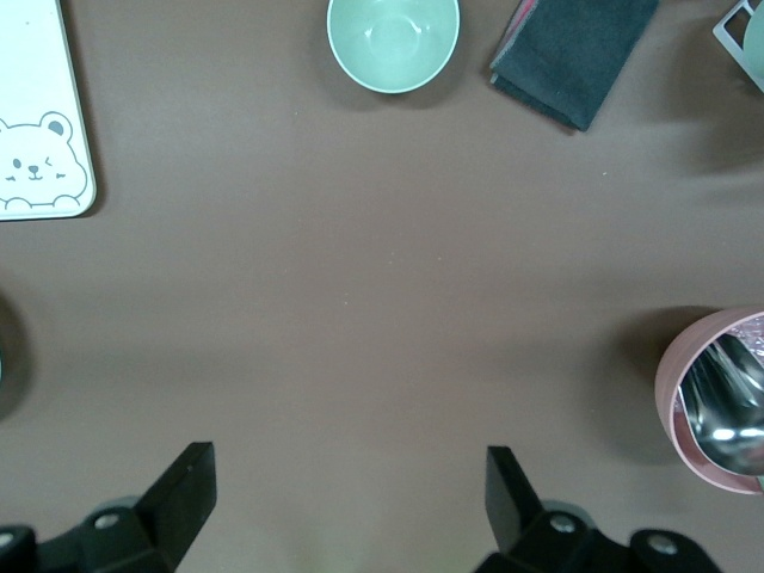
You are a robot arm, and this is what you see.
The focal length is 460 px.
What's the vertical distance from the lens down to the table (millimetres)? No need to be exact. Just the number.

506

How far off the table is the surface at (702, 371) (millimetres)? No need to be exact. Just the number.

48

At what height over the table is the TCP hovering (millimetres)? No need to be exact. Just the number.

361

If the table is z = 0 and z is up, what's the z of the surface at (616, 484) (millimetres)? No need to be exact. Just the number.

0

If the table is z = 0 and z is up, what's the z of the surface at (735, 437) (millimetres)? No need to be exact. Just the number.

65

